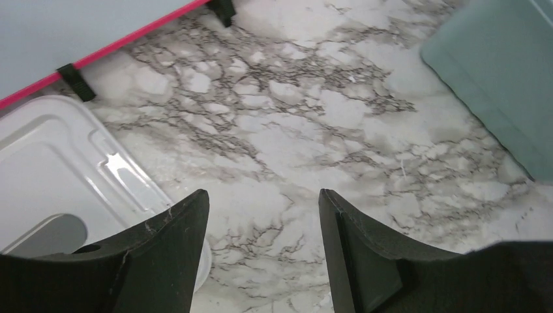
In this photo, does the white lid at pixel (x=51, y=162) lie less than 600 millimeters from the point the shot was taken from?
Yep.
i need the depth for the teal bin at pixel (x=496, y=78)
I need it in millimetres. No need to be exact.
296 millimeters.
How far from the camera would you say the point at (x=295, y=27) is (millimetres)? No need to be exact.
319 millimeters.
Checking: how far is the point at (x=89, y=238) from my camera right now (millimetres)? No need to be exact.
231 millimeters.
